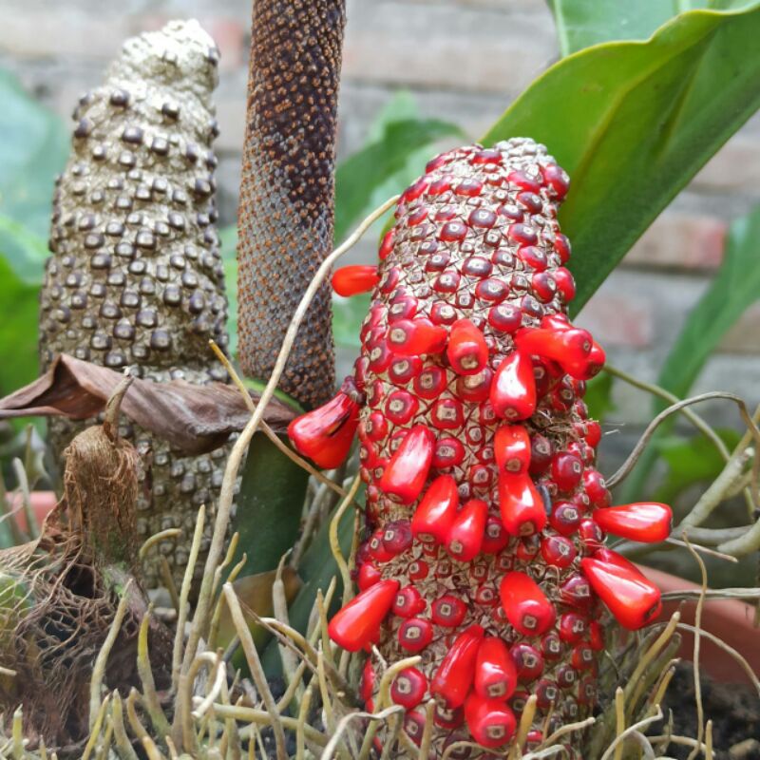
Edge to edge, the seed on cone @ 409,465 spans 0.6 cm.
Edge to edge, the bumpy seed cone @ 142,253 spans 3.3 cm.
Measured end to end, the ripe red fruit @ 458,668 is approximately 1.3 cm.
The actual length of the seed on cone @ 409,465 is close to 1.2 cm.
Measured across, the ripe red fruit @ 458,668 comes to 0.5 cm.
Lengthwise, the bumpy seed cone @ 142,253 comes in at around 10.5 cm.
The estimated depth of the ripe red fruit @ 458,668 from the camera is 21.9 cm.
